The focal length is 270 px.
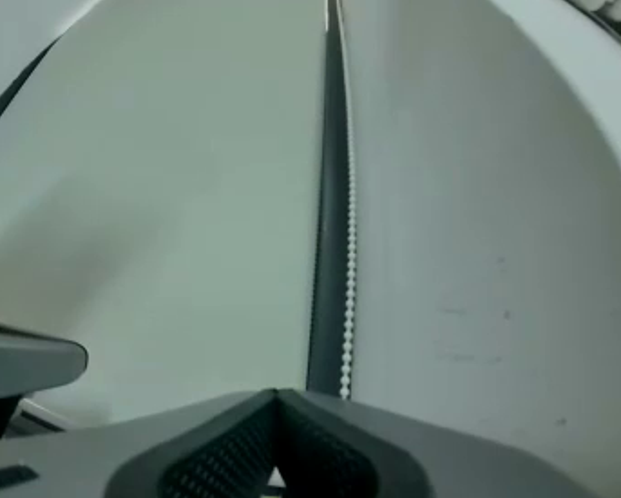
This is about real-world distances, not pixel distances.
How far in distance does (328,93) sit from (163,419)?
0.422 meters

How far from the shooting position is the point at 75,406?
21.4 centimetres

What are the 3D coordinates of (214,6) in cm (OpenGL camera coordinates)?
(-19.7, 53.6, -46.1)

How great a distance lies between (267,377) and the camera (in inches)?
10.06

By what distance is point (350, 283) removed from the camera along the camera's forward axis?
0.266 meters

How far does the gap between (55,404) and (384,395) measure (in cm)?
35.1

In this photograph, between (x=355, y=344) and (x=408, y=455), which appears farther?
(x=355, y=344)

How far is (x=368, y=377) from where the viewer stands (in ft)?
0.690

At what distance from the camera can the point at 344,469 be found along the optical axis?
0.210 feet

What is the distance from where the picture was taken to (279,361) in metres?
0.262

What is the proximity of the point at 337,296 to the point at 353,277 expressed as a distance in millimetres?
25

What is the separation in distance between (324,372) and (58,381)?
20.5cm

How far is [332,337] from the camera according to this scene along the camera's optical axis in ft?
0.810

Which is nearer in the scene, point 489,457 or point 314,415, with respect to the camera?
point 489,457

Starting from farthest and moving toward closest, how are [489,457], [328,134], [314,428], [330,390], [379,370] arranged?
[328,134]
[330,390]
[379,370]
[314,428]
[489,457]

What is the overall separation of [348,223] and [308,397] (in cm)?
21.4

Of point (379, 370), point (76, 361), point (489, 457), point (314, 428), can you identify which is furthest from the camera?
point (379, 370)

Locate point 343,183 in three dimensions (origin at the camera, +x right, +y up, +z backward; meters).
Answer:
(0.038, 0.074, -0.308)

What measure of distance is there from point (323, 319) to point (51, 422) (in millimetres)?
329

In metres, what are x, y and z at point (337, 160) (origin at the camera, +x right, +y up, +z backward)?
(0.034, 0.107, -0.322)

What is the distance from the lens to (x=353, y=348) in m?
0.253

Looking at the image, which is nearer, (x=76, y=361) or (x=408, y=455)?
(x=408, y=455)

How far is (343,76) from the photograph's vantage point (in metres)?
0.388
